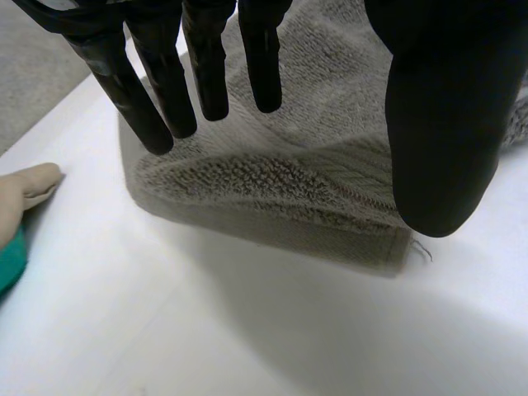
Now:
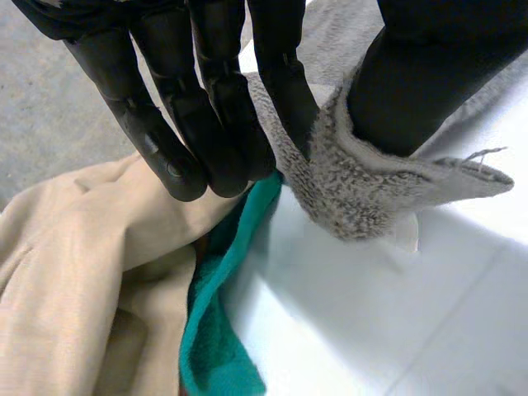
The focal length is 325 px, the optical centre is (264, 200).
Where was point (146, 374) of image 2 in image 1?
out of view
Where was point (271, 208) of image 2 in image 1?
[3, 298]
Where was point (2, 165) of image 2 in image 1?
out of view
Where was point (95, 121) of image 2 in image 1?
out of view
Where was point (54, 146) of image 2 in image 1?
out of view
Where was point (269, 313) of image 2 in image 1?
out of view
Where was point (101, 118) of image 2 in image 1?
out of view
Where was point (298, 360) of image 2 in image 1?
out of view
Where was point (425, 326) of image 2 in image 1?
out of view
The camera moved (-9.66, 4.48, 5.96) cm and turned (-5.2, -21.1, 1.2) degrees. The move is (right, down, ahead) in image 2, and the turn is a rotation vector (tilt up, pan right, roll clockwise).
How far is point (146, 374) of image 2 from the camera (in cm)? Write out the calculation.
Match in image 1: out of view, so can't triangulate
Depth ≈ 15.4 cm
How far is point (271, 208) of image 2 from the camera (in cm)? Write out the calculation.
Match in image 1: (3, 298)
Lens distortion: small
With the camera's turn undone = (3, 298) rotated by (5.2, 21.1, -1.2) degrees = (165, 255)
Disparity in x = 165 − 271 = -106 px
Pixels from centre = 165 − 264 = -99 px
Depth = (focal length × move right − pixels from centre × move ahead) / disparity = (325 × (-9.66) − (-99) × 5.96) / (-106) = (-3139.5 − (-590.04)) / (-106) = -2549.46 / (-106) = 24.1 cm
